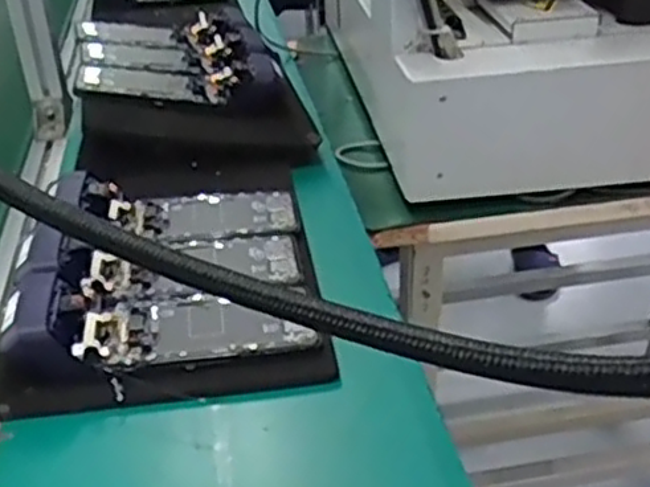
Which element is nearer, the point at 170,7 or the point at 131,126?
the point at 131,126

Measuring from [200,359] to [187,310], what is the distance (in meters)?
0.06

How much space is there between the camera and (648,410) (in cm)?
139.6

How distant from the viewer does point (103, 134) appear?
32.65 inches

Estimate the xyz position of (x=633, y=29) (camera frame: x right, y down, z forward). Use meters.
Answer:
(0.304, -0.211, 0.823)

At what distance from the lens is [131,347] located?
1.941ft

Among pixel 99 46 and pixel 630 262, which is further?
pixel 630 262

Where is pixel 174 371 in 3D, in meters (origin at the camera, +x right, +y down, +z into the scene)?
(-0.108, 0.091, 0.584)

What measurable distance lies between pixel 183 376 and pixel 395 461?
15.9 cm

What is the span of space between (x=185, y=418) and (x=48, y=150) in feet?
1.68

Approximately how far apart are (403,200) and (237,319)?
280 millimetres

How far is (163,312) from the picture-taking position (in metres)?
0.63

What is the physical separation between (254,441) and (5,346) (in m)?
0.18

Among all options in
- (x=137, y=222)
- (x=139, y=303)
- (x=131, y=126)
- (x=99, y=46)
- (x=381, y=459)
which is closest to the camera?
(x=381, y=459)

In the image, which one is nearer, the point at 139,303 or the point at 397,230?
the point at 139,303

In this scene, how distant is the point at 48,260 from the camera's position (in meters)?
0.64

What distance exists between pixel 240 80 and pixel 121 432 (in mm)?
464

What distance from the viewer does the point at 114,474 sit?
552 millimetres

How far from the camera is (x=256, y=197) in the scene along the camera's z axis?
2.573 feet

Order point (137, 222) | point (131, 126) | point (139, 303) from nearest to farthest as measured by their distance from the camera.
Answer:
1. point (139, 303)
2. point (137, 222)
3. point (131, 126)

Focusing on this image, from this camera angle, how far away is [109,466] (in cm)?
55.4

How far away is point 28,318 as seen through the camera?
569mm

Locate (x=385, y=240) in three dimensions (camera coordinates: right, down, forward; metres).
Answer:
(0.059, -0.003, 0.804)
